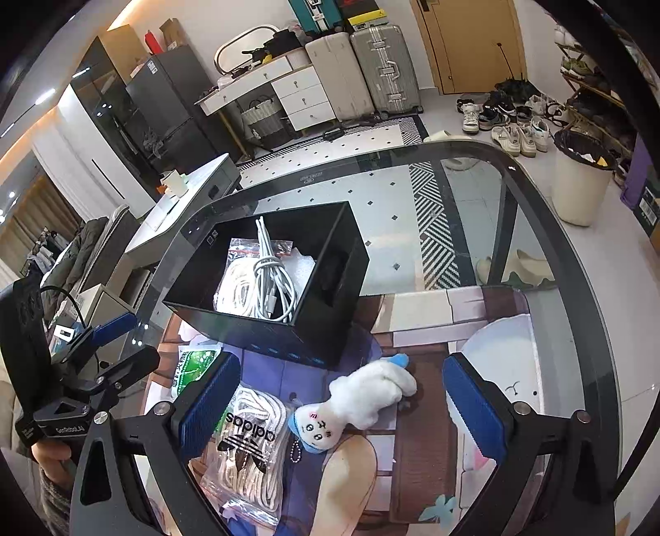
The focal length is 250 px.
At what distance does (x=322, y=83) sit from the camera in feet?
4.444

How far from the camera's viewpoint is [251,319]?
0.506 ft

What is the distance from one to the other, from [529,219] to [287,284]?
28.8 centimetres

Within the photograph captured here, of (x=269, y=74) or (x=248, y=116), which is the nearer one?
(x=269, y=74)

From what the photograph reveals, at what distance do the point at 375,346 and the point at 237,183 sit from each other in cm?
127.8

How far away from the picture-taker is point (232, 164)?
1127 mm

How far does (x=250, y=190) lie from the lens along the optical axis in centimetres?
47.8

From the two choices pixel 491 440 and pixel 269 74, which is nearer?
pixel 491 440

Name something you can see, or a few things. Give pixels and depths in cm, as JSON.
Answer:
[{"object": "mat", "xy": [421, 433], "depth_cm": 14.8}, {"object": "plush toy", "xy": [363, 400], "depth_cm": 14.1}]

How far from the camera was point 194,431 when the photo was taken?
62 millimetres

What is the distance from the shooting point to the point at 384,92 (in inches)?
53.08

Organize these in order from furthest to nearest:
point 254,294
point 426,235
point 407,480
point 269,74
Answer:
point 269,74
point 426,235
point 254,294
point 407,480

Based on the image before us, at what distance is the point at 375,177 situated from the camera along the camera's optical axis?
3.588ft

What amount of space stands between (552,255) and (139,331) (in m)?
0.654

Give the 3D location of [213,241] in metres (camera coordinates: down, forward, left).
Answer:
(-0.053, 0.271, 0.153)

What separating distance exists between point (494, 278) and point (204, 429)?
1.828 ft

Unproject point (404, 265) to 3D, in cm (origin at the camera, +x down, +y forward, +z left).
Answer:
(-6.2, 76.6, -19.2)

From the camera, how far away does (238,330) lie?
0.186 meters
